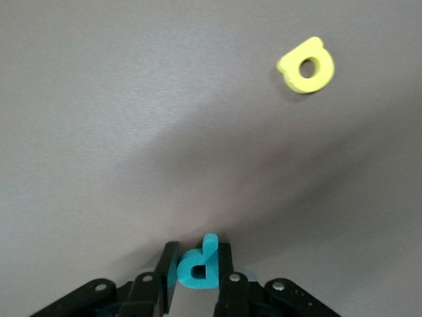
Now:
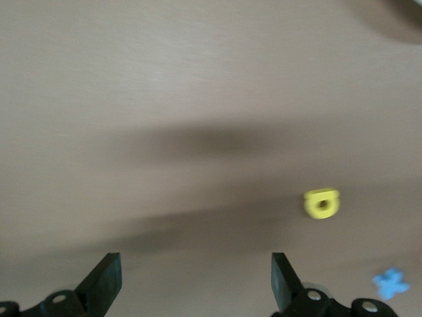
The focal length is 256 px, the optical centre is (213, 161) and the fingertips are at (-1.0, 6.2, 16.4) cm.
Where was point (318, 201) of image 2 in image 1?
[299, 64]
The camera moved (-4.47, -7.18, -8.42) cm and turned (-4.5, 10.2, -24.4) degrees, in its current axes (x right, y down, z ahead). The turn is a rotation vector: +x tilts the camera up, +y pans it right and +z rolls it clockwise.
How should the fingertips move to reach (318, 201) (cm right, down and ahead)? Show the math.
Match in image 1: (299, 64)
Lens distortion: small
With the camera's turn undone = (299, 64) rotated by (4.5, -10.2, 24.4) degrees = (288, 81)
Parallax in y = 81 - 201 = -120 px
Pixels from centre = 81 - 161 = -80 px
Depth = (focal length · move down - pixels from centre · move ahead) / parallax = (256 · (-7.18) - (-80) · (-8.42)) / (-120) = (-1838.08 - 673.6) / (-120) = -2511.68 / (-120) = 20.9 cm
Right of the camera = (x - centre x) · depth / focal length = (318 - 213) · 20.9 / 256 = 8.6 cm
Down from the camera = (y - centre y) · depth / focal length = (201 - 161) · 20.9 / 256 = 3.3 cm
From the fingertips = (right, down, depth) - fingertips = (8.6, 3.3, 20.9) - (-1.0, 6.2, 16.4) = (9.6, -2.9, 4.5) cm
Would the fingertips close on that exact spot? no
